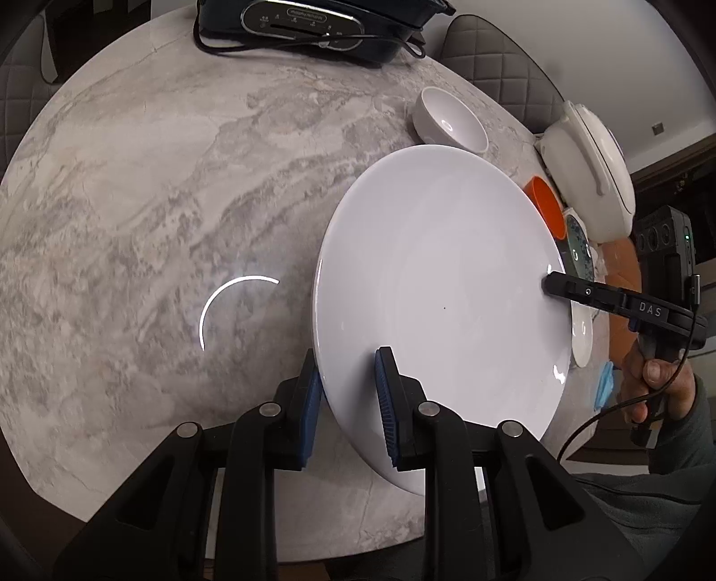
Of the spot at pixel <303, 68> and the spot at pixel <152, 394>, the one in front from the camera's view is the spot at pixel <152, 394>.
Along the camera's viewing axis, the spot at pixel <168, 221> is 7.0 inches out.
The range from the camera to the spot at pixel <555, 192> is 19.5 inches.
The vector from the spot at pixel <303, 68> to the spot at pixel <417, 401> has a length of 14.6 inches.
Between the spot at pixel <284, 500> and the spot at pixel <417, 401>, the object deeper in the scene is the spot at pixel <284, 500>.
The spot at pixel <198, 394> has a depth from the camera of 6.5 inches.
